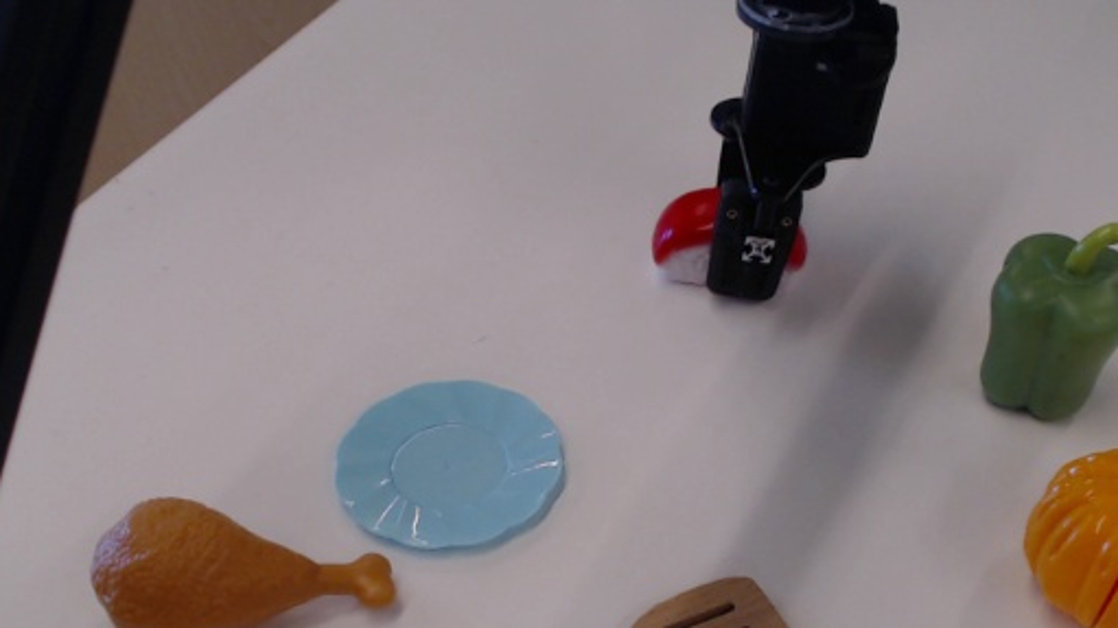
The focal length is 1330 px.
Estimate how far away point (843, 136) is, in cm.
47.8
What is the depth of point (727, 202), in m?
0.482
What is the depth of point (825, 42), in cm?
44.8
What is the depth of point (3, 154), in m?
0.167
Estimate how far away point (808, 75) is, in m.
0.461
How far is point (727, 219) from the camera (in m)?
0.484
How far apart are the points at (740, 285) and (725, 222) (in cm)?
3.7
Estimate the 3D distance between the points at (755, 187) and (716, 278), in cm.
4.4
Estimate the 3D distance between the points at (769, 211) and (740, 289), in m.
0.058
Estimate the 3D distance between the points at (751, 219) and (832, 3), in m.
0.079
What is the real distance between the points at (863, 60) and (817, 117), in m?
0.026
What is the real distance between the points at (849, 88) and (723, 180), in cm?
8.0
